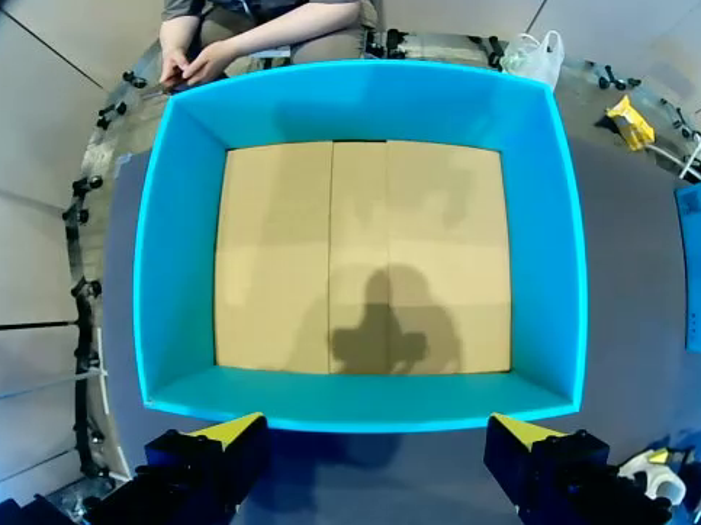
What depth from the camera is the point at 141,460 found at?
0.336 meters

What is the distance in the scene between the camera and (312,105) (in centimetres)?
29.0

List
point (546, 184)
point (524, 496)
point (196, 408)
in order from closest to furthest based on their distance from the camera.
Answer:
point (524, 496) → point (196, 408) → point (546, 184)

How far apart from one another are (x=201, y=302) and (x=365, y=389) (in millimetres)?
208

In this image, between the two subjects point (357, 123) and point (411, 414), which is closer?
point (411, 414)

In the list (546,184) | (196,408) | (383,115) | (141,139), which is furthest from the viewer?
(141,139)

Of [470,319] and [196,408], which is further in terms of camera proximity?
[470,319]

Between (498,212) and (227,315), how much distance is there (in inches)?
13.79

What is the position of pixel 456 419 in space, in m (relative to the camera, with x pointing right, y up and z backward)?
(0.074, -0.110, -0.186)

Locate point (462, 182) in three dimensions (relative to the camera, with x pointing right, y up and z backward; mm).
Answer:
(132, 101, -347)

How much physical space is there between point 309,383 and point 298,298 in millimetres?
98

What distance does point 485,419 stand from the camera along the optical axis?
183 mm

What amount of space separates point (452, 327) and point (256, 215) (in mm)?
265

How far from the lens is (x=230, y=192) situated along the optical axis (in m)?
0.367

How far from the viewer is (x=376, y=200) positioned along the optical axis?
351 millimetres

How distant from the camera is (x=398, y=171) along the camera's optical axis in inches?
13.91

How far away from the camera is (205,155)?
324 millimetres

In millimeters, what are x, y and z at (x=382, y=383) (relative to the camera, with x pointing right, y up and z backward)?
(31, -121, -289)

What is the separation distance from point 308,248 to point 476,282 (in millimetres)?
196

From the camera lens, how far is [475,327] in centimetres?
32.3

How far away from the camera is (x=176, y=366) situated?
26.0 cm

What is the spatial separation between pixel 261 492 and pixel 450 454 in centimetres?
25.9

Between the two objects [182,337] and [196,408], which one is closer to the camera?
[196,408]
